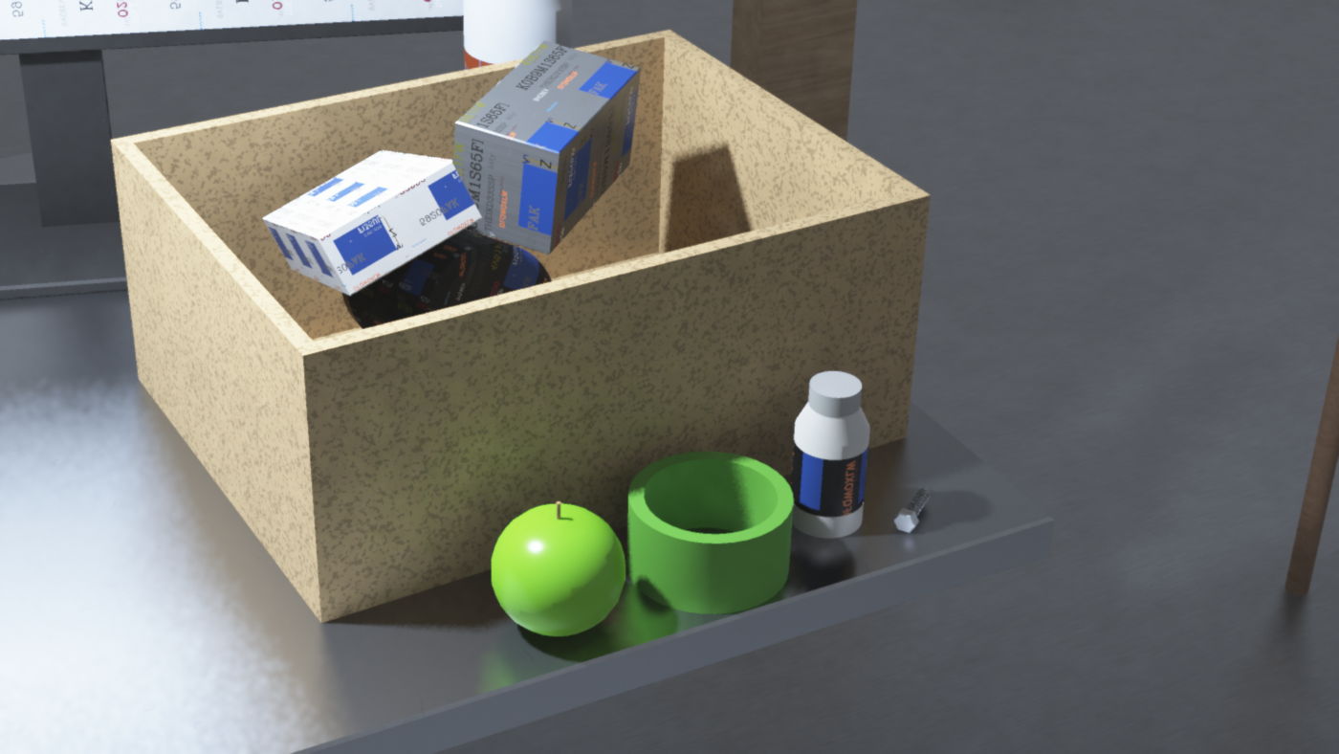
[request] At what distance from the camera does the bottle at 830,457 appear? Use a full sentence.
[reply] The image puts the bottle at 830,457 at a depth of 1.23 m.
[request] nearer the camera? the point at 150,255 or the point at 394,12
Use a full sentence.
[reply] Comparing the point at 150,255 with the point at 394,12, the nearer to the camera is the point at 150,255.
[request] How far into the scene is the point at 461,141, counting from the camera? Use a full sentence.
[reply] The distance between the lens and the point at 461,141 is 1.28 m.
